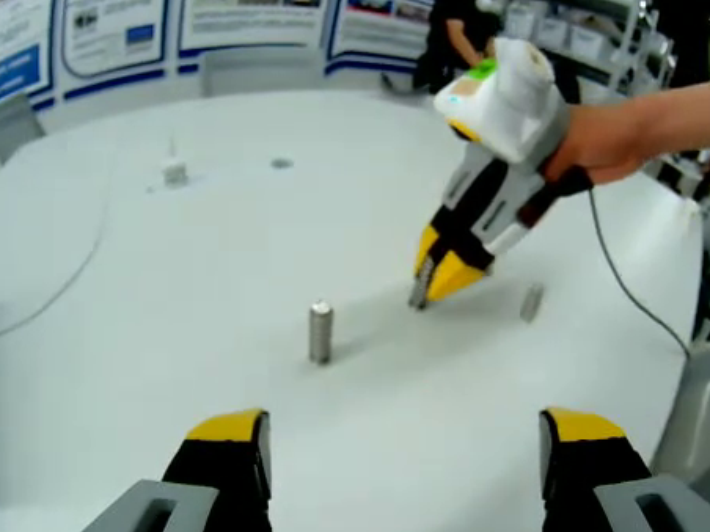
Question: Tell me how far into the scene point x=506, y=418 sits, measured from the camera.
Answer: 8.3 in

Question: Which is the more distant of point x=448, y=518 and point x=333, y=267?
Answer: point x=333, y=267

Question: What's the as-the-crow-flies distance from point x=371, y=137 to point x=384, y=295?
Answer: 18.0 in

